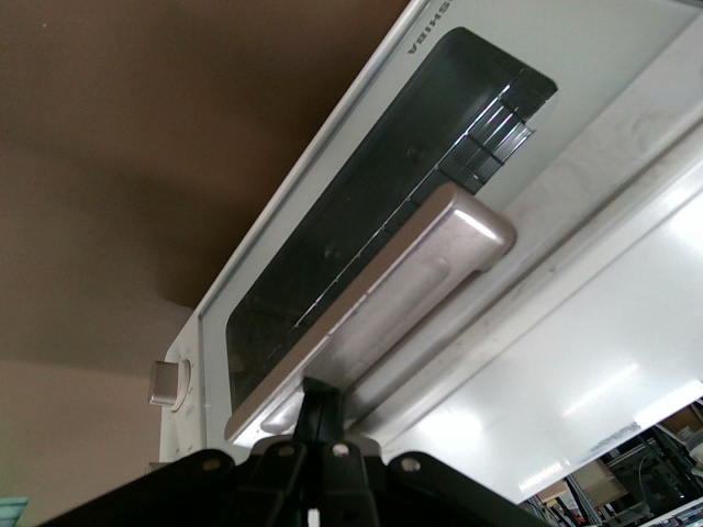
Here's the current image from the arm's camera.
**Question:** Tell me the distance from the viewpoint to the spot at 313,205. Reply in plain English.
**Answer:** That's 242 mm.

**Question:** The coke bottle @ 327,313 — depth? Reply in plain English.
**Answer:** I can't spot any coke bottle.

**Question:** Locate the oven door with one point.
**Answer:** 364,220

